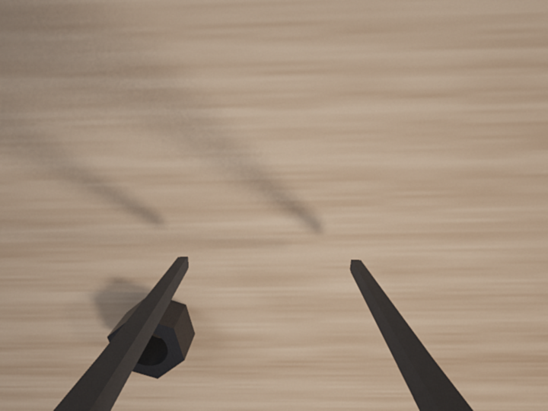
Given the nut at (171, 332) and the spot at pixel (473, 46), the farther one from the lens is the nut at (171, 332).
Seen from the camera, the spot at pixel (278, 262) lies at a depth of 16 cm.
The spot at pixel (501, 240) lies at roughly 15 cm from the camera.
